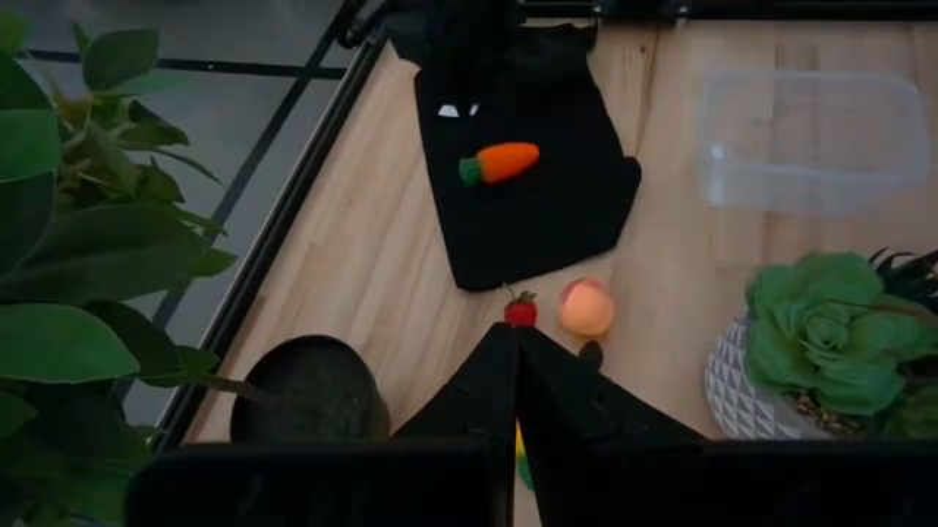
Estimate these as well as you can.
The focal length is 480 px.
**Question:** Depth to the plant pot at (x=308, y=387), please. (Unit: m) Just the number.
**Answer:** 0.395

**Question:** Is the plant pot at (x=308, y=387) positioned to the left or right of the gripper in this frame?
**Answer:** left

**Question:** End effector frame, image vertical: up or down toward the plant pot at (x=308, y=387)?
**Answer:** down

